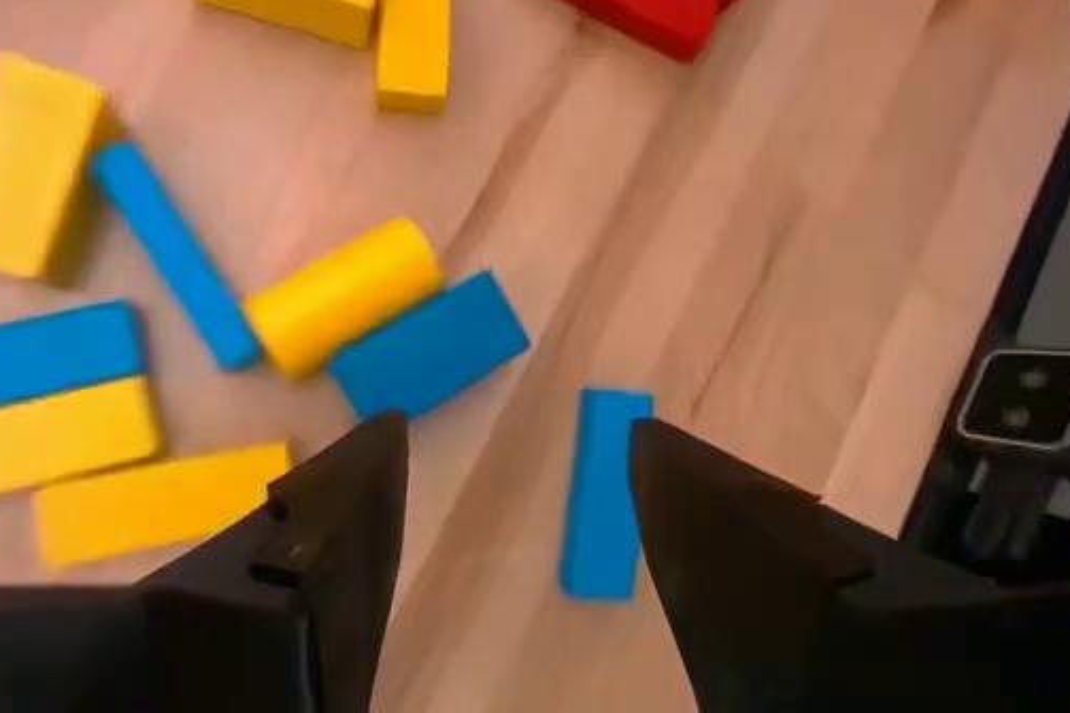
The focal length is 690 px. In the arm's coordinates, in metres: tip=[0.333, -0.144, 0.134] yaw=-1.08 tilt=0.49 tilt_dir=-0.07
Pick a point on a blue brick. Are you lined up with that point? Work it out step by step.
Blue brick: at (428, 345)
Going straight down, the gripper lands at: (383, 415)
Error right in the picture ≈ 0.009 m
Error up in the picture ≈ 0.023 m
Picture right, in the arm's axes = (cos(yaw), sin(yaw)) = (cos(-1.08), sin(-1.08)) = (0.471, -0.882)
Picture up, in the arm's axes = (-sin(yaw), cos(yaw)) = (0.882, 0.471)
Move = error right × picture right + error up × picture up = 0.009 × (0.471, -0.882) + 0.023 × (0.882, 0.471) = (0.025, 0.003) m
Goal = tip + move = (0.333, -0.144) + (0.025, 0.003) = (0.358, -0.141) m
Distance to move = √(0.025² + 0.003²) = 0.025 m
Lined up (within 0.02 m)? 0.025 ≥ 0.02, so no
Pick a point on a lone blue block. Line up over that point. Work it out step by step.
Lone blue block: at (607, 488)
Going straight down, the gripper lands at: (383, 415)
Error right in the picture ≈ 0.078 m
Error up in the picture ≈ -0.027 m
Picture right, in the arm's axes = (cos(yaw), sin(yaw)) = (cos(-1.08), sin(-1.08)) = (0.471, -0.882)
Picture up, in the arm's axes = (-sin(yaw), cos(yaw)) = (0.882, 0.471)
Move = error right × picture right + error up × picture up = 0.078 × (0.471, -0.882) + (-0.027) × (0.882, 0.471) = (0.013, -0.082) m
Goal = tip + move = (0.333, -0.144) + (0.013, -0.082) = (0.346, -0.226) m
Distance to move = √(0.013² + (-0.082)²) = 0.083 m
Already lined up (within 0.02 m)? 0.083 ≥ 0.02, so no
